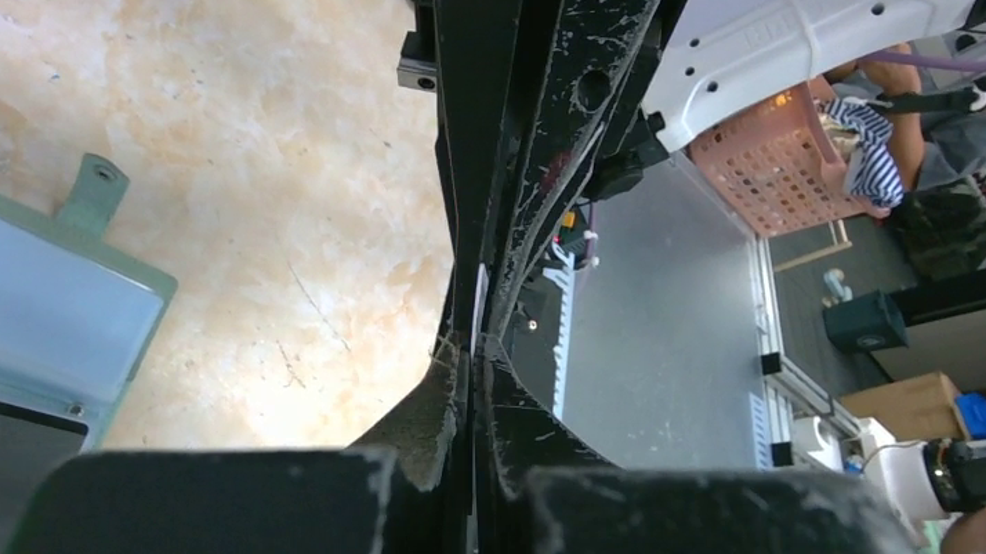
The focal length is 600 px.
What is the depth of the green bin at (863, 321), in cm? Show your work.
Physical span ≈ 34.7 cm
Opposite edges: (858, 298), (870, 352)
Apparent span = √((870 - 858)² + (352 - 298)²) = 55 px
Distance = focal length × physical span / apparent span = 600 × 34.7 / 55 = 378.5 cm
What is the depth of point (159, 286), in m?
0.31
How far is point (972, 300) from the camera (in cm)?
388.0
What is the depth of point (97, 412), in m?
0.27
